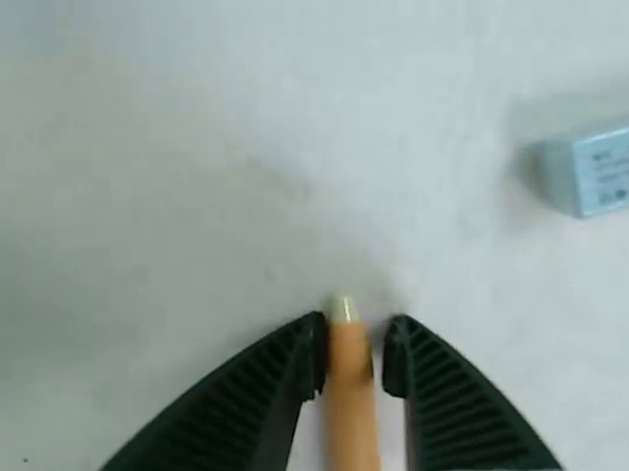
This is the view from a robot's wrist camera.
From this vantage point, how far off is the surface at (365, 95)?
Answer: 12.2 cm
What is the distance between the camera and the yellow pencil at (353, 439)?
Answer: 13.4 cm
Next, the distance between the surface at (360, 463) and the yellow pencil at (353, 439).
Answer: 0.7 cm
